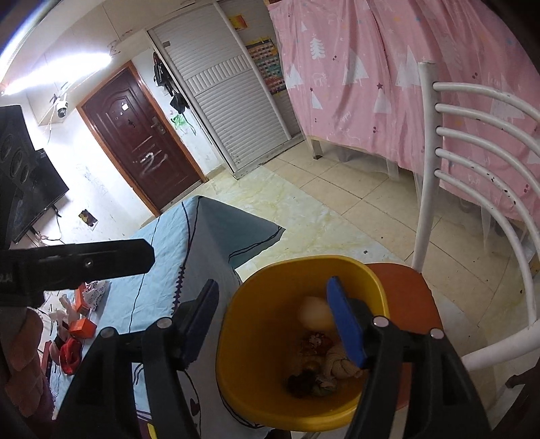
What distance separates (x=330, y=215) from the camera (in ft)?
4.148

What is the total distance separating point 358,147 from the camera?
1193 millimetres

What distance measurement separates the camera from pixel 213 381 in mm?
179

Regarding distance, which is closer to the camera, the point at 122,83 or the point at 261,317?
the point at 261,317

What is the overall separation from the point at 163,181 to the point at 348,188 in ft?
7.484

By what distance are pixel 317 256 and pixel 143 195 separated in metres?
2.775

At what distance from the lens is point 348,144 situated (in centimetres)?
128.8

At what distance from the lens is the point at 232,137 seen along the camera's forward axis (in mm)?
1973

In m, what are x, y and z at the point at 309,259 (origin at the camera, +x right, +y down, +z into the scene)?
(0.055, 0.041, 0.287)

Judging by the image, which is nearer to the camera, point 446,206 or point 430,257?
point 430,257

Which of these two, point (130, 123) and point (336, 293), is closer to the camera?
point (336, 293)

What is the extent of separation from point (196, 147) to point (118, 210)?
1319 mm

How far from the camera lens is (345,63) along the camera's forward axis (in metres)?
0.876

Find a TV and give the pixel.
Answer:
[37,192]

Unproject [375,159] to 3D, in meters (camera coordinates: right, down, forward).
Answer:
(0.823, -0.554, 1.415)

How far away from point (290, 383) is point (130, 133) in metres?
2.860

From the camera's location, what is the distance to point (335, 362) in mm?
326

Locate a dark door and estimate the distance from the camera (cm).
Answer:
(141, 141), 207.8 cm

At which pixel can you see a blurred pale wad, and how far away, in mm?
[315, 312], 359 mm

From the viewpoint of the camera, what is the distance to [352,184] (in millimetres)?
1377
